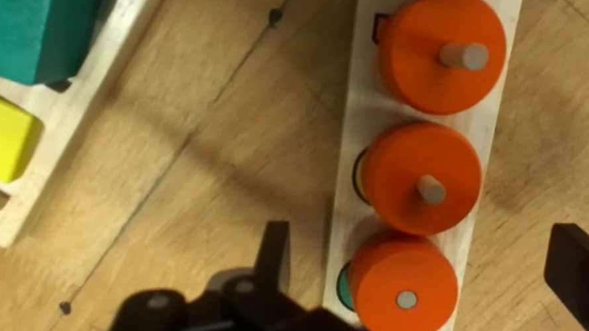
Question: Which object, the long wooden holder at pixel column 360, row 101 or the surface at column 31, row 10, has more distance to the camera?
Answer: the long wooden holder at pixel column 360, row 101

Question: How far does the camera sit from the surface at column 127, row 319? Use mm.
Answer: about 104 mm

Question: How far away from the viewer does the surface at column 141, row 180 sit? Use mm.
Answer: about 189 mm

